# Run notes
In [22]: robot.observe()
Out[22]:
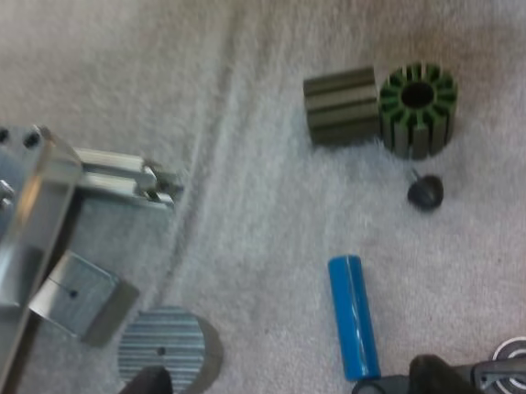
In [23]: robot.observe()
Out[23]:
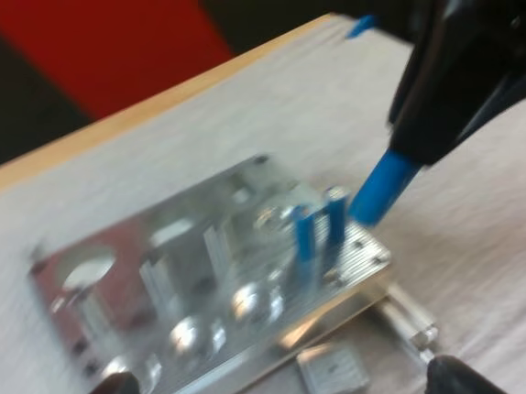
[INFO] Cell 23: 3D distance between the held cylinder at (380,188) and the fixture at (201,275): 22 cm
